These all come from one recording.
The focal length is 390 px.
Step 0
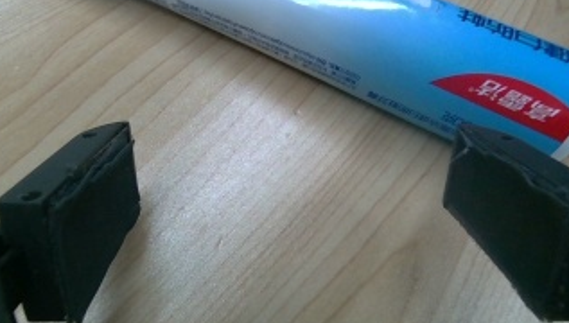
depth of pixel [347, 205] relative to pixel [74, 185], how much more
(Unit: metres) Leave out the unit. 0.054
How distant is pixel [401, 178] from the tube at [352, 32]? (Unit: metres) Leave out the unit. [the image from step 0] 0.049
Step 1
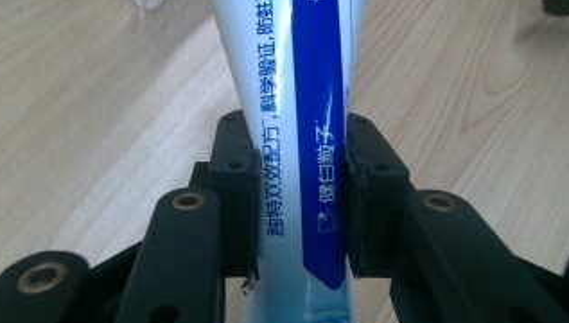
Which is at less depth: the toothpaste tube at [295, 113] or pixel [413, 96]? toothpaste tube at [295, 113]
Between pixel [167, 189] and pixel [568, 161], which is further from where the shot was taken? pixel [568, 161]
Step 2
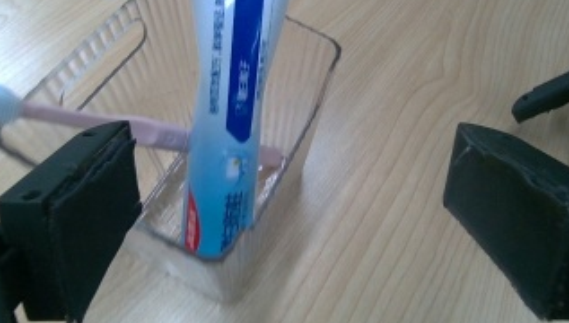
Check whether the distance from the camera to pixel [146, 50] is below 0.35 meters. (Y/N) Y.
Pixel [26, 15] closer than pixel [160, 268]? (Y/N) N.
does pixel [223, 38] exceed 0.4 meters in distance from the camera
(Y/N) N.
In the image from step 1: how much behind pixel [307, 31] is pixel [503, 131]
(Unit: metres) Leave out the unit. 0.133
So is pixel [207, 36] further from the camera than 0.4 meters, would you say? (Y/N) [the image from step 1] N.
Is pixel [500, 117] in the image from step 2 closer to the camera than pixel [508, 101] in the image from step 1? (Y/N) N.
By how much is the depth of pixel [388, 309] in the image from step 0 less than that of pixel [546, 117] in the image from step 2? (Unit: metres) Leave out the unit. 0.184
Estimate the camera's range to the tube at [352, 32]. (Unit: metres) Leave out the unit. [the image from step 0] 0.115
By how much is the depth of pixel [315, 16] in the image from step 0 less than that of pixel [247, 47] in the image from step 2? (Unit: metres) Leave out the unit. 0.027
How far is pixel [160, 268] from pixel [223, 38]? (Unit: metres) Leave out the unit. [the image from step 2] 0.137
